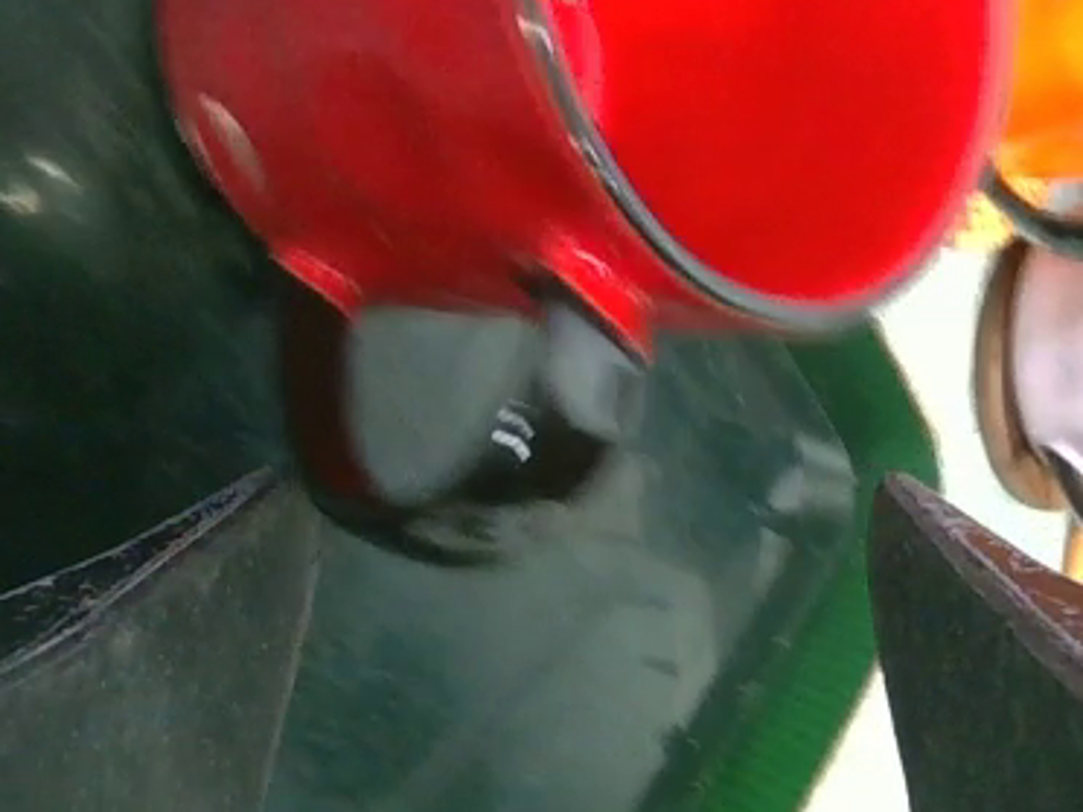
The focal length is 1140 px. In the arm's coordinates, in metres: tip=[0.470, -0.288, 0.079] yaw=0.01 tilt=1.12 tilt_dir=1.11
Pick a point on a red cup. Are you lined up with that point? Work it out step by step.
Red cup: at (586, 10)
Going straight down, the gripper lands at: (381, 475)
Offset right in the image ≈ 0.022 m
Offset up in the image ≈ 0.077 m
Image right, in the arm's axes = (cos(yaw), sin(yaw)) = (cos(0.01), sin(0.01)) = (1.000, 0.010)
Image up, in the arm's axes = (-sin(yaw), cos(yaw)) = (-0.010, 1.000)
Move = offset right * image right + offset up * image up = 0.022 * (1.000, 0.010) + 0.077 * (-0.010, 1.000) = (0.021, 0.077) m
New position = tip + move = (0.470, -0.288) + (0.021, 0.077) = (0.491, -0.211) m
Length of the move = sqrt(0.021^2 + 0.077^2) = 0.080 m
Lined up (within 0.02 m)? 0.080 >= 0.02, so no
